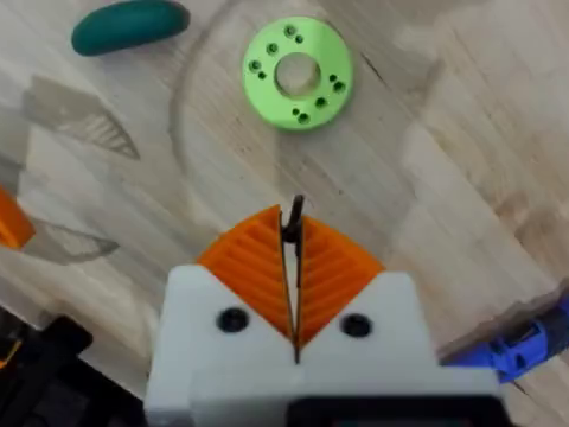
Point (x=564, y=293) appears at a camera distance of 453 mm.
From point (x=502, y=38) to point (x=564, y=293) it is 276 mm.
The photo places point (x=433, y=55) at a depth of 351 mm.
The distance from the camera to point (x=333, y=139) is 383 mm.
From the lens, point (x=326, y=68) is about 338 mm away.
